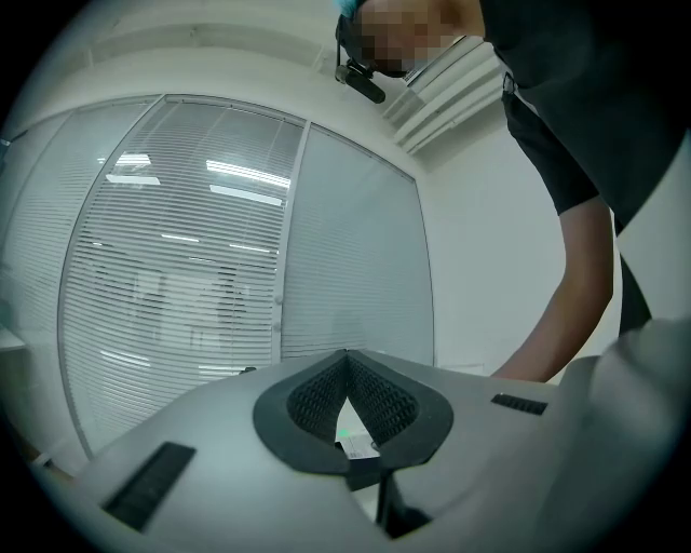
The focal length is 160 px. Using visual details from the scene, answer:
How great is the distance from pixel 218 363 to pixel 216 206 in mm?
627

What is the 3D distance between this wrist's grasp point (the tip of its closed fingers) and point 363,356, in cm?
1.4

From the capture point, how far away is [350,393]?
0.309 feet

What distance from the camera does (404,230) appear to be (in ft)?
3.550

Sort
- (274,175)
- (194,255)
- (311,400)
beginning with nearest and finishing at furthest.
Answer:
1. (311,400)
2. (194,255)
3. (274,175)

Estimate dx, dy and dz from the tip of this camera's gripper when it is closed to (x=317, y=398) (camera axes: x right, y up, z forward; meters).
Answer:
(-0.022, -0.014, -0.035)

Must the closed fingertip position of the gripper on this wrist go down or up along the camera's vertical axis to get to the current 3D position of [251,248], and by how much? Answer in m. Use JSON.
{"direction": "up", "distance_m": 0.155}

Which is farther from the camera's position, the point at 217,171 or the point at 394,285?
the point at 394,285

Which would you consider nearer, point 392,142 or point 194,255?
point 194,255

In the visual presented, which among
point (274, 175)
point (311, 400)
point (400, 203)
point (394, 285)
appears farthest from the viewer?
point (400, 203)

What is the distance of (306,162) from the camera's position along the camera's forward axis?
0.770 m

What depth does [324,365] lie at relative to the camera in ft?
0.286

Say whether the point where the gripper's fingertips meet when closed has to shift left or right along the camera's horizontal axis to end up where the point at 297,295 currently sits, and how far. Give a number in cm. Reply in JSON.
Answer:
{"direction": "left", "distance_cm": 20.5}

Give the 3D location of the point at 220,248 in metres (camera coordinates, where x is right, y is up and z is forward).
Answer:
(-0.480, 0.098, 0.546)

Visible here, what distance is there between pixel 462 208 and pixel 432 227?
0.961 feet

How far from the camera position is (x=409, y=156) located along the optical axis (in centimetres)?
132.3

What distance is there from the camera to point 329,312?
74.0 cm

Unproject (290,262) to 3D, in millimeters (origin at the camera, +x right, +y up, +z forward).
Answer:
(-226, 47, 680)

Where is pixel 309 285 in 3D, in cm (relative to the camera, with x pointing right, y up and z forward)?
(-15.2, -5.2, 70.8)

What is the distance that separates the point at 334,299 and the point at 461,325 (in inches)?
37.05

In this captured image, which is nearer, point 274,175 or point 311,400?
point 311,400

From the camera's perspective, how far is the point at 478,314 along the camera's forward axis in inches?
35.44

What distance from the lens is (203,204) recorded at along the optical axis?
1.700 feet

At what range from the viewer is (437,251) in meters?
1.252

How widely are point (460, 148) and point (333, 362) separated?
1.918 meters

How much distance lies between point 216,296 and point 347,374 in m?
0.643

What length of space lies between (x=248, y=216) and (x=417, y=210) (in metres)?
1.196
